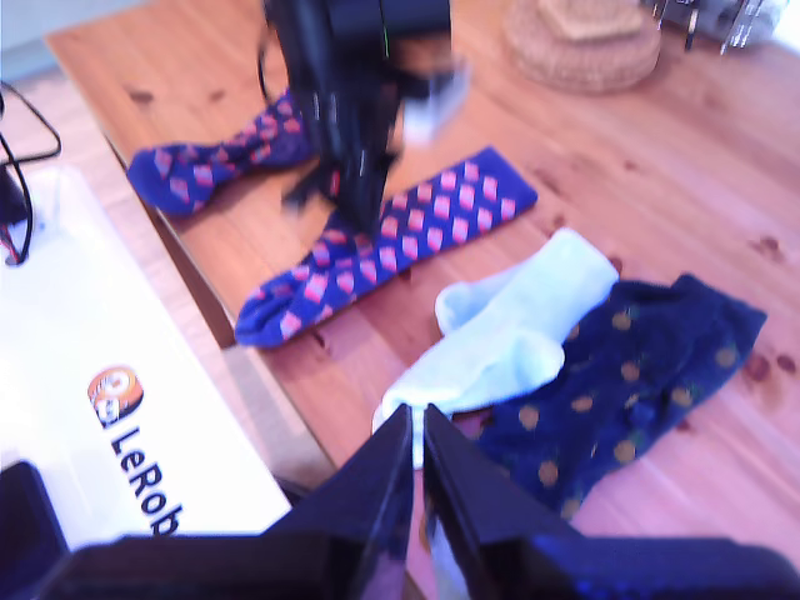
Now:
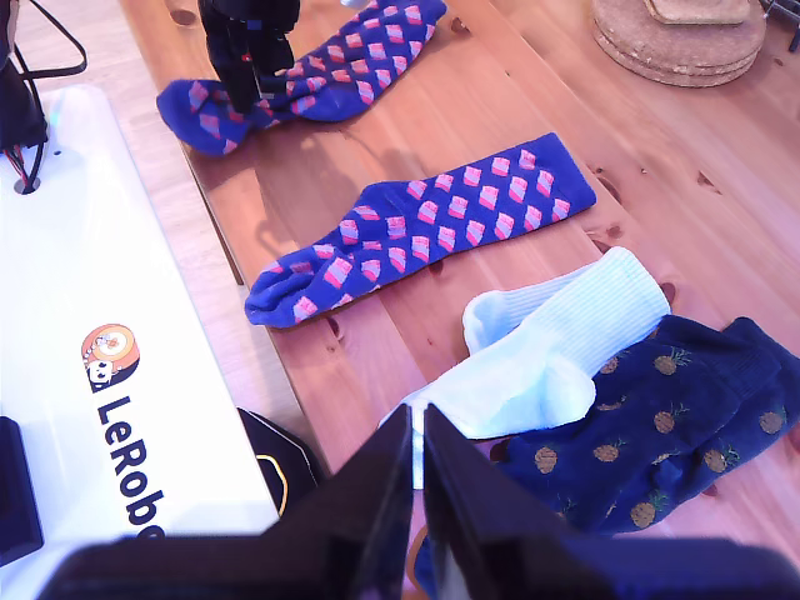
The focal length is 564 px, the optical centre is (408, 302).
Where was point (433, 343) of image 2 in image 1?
[412, 339]
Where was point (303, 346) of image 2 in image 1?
[294, 362]
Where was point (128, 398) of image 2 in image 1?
[137, 428]
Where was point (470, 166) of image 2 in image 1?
[421, 184]
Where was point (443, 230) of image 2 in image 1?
[406, 241]
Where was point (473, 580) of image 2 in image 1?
on the gripper
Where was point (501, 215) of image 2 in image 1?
[456, 221]
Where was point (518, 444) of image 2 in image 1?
[502, 409]
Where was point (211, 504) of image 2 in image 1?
[229, 510]
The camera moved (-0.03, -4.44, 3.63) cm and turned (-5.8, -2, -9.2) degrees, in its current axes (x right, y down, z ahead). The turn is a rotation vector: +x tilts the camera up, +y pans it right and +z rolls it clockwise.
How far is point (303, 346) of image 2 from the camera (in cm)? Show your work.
Same point in image 1: (294, 362)
Lens distortion: small
Without the rotation = (294, 362) rotated by (5.8, 2, 9.2) degrees = (311, 288)
Parallax in y = 288 - 346 = -58 px
Pixels from centre = 288 - 302 = -14 px
Depth = (focal length × move down - pixels from centre × move ahead) / parallax = (564 × (-4.44) - (-14) × 3.63) / (-58) = (-2504.16 - (-50.82)) / (-58) = -2453.34 / (-58) = 42.3 cm
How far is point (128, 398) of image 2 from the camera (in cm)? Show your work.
Same point in image 1: (137, 428)
Lens distortion: small
Without the rotation = (137, 428) rotated by (5.8, 2, 9.2) degrees = (153, 326)
Parallax in y = 326 - 398 = -72 px
Pixels from centre = 326 - 302 = 24 px
Depth = (focal length × move down - pixels from centre × move ahead) / parallax = (564 × (-4.44) - 24 × 3.63) / (-72) = (-2504.16 - 87.12) / (-72) = -2591.28 / (-72) = 36.0 cm
